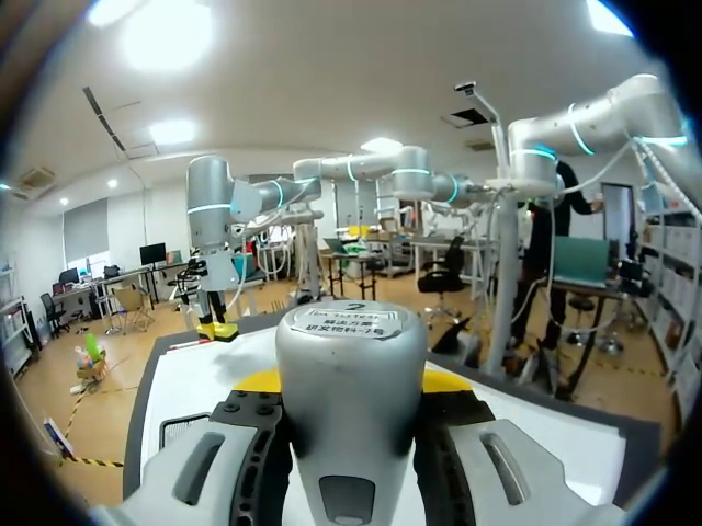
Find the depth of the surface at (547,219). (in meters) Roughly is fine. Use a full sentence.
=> In this image, the depth of the surface at (547,219) is roughly 0.8 m.
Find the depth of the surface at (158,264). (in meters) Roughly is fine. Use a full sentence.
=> In this image, the depth of the surface at (158,264) is roughly 3.3 m.
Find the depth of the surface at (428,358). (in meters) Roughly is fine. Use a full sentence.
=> In this image, the depth of the surface at (428,358) is roughly 0.5 m.
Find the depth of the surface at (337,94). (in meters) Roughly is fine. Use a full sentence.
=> In this image, the depth of the surface at (337,94) is roughly 2.1 m.
